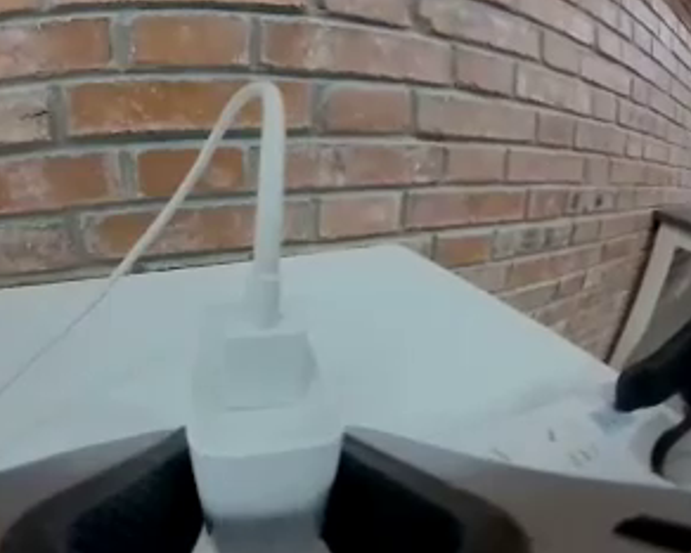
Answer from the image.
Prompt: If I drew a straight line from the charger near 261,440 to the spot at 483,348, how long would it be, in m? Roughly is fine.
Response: Approximately 0.22 meters.

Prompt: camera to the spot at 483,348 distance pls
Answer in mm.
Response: Approximately 259 millimeters.

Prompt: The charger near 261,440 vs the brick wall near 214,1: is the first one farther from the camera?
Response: Nope.

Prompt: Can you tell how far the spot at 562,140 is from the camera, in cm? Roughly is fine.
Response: Approximately 55 centimeters.

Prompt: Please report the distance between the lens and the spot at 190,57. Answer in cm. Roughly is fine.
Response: Approximately 26 centimeters.

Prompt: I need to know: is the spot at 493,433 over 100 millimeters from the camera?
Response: Yep.

